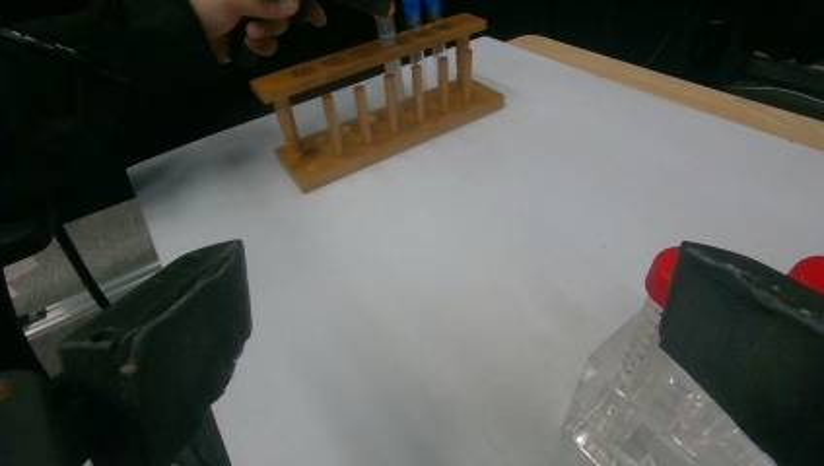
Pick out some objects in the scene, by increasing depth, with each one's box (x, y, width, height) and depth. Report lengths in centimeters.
red-capped plastic tube: [789, 256, 35, 37], 12.1 cm
wooden test tube rack: [251, 14, 254, 178], 39.7 cm

